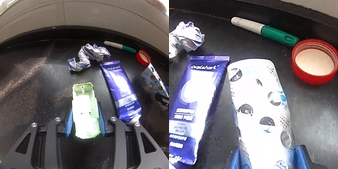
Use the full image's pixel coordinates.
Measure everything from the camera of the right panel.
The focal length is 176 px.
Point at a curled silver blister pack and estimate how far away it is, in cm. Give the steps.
Position in the image: (265, 127)
Opposite edges: (238, 142), (293, 134)
Size in the image = √((293 - 238)² + (142 - 134)²) = 56 px
Actual size ≈ 3.7 cm
Distance = focal length × actual size / size in the image = 176 × 3.7 / 56 = 11.6 cm
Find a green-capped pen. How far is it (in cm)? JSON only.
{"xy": [265, 31], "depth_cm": 19.6}
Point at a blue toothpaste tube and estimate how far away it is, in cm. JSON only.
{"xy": [191, 109], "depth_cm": 16.1}
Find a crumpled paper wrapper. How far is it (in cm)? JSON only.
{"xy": [180, 41], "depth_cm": 18.5}
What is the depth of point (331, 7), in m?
0.15
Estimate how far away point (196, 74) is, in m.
0.18
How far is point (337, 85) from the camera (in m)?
0.17
